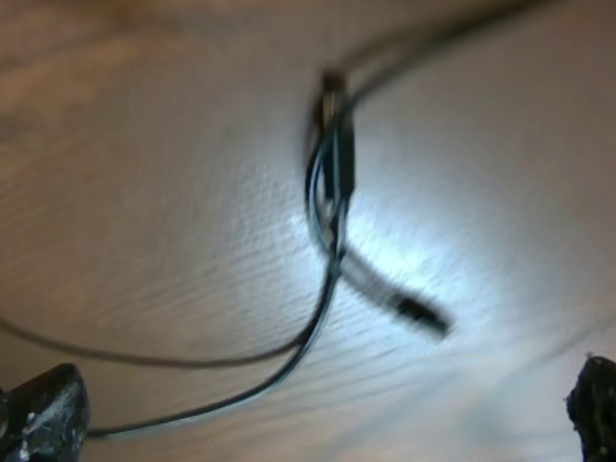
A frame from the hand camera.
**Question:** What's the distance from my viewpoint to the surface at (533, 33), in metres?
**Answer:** about 0.167 metres

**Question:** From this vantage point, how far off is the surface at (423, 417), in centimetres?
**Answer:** about 24.2 centimetres

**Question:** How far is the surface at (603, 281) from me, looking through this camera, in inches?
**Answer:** about 8.2 inches

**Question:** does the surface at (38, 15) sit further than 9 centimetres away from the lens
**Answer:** yes

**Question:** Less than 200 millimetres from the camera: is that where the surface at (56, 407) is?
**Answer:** yes

